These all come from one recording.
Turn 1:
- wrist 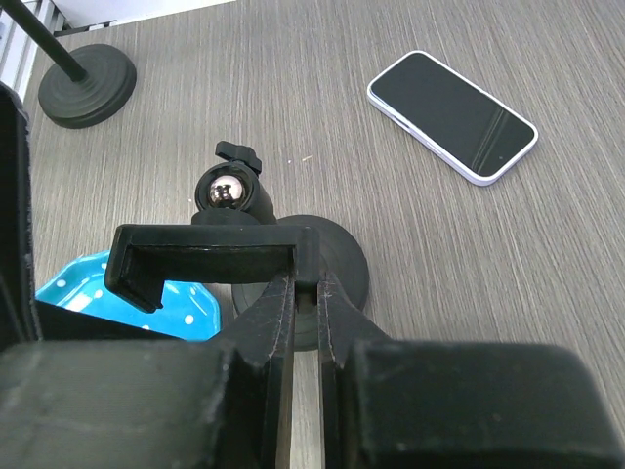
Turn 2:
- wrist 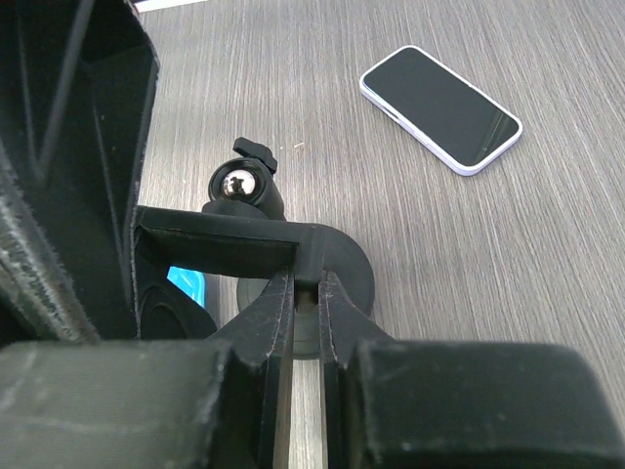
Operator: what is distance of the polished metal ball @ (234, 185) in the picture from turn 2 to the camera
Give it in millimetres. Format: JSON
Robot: {"value_mm": 175}
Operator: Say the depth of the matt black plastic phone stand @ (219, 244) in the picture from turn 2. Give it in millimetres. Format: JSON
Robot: {"value_mm": 139}
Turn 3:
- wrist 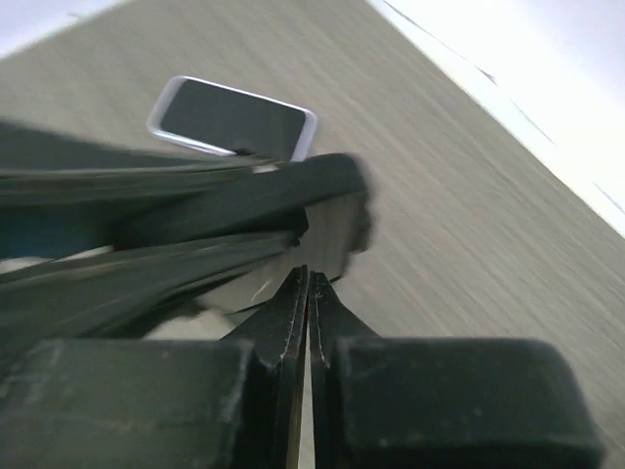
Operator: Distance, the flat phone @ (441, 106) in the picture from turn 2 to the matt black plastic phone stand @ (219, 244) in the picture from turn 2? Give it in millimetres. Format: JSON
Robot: {"value_mm": 293}
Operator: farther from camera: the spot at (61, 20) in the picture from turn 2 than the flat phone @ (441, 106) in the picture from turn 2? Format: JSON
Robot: {"value": false}
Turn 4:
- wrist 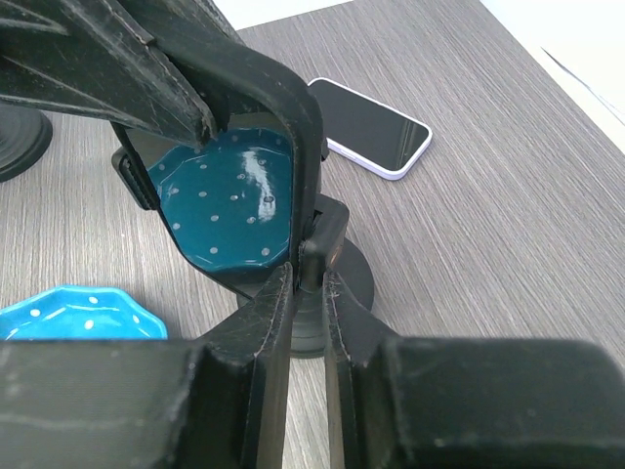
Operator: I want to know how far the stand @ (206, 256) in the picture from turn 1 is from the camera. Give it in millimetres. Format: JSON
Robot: {"value_mm": 139}
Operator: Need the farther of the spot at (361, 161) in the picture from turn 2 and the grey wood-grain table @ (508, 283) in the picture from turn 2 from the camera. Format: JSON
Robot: {"value": "spot at (361, 161) in the picture from turn 2"}
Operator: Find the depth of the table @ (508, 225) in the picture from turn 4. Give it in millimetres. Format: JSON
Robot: {"value_mm": 339}
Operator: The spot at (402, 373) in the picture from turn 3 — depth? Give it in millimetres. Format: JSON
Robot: {"value_mm": 32}
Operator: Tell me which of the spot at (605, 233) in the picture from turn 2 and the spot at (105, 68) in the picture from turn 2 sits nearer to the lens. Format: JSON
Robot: {"value": "spot at (105, 68) in the picture from turn 2"}
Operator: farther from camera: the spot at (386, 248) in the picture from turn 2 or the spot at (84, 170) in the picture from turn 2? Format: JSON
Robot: {"value": "spot at (386, 248) in the picture from turn 2"}
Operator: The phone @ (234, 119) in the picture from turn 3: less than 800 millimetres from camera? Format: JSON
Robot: {"value": true}
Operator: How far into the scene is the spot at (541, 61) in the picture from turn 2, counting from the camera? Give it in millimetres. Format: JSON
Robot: {"value_mm": 373}
